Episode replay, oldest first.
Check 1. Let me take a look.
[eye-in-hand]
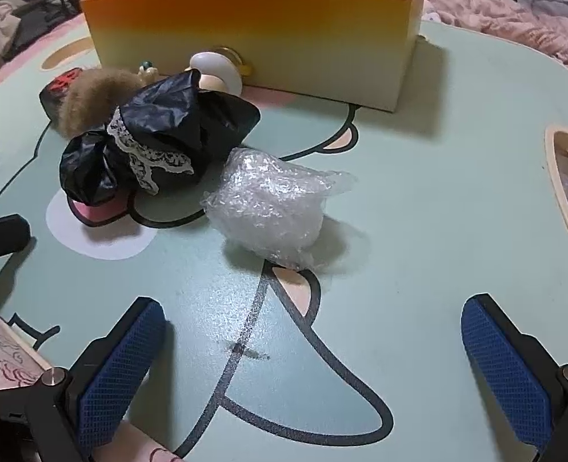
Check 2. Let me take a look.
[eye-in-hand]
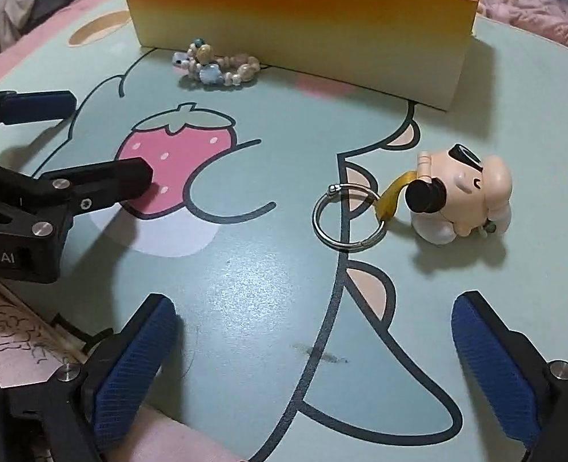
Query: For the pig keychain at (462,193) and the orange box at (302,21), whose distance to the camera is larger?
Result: The orange box sits farther back.
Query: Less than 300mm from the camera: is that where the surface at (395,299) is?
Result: Yes.
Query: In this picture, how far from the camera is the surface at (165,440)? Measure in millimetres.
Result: Looks like 83mm.
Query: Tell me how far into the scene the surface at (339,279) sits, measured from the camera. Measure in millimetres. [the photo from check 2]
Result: 126mm, roughly.
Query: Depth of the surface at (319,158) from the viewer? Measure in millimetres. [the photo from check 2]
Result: Around 158mm.
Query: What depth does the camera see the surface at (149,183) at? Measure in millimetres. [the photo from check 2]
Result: That's 153mm.
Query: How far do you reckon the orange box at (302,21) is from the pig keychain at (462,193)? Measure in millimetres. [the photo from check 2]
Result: Somewhere around 127mm.
